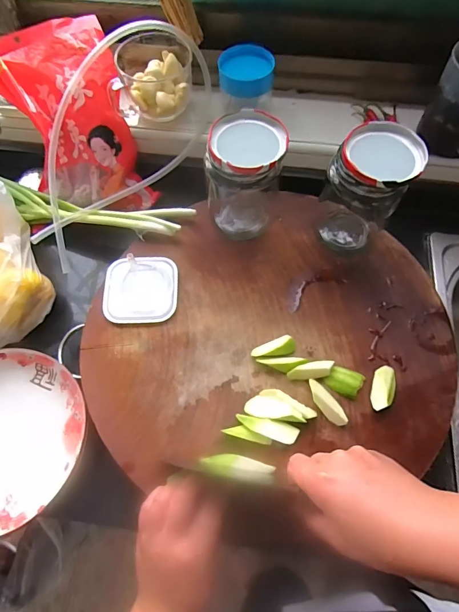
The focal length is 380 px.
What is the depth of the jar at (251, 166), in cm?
47.2
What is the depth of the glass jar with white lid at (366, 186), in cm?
45.7
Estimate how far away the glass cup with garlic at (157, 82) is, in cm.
54.7
